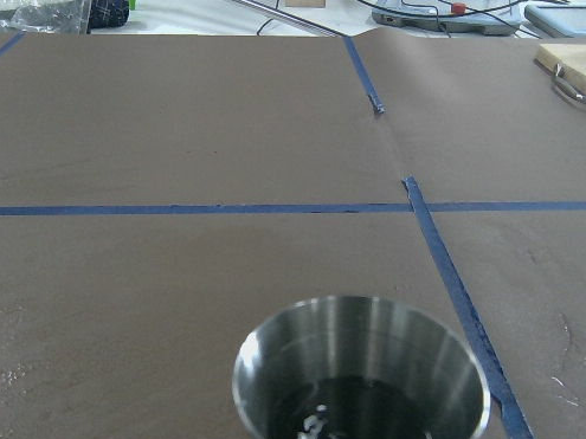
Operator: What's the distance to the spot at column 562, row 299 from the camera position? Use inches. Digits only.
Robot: 11.6
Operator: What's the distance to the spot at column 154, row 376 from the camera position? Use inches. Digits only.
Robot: 9.8
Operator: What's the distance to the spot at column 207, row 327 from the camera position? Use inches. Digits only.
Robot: 10.8
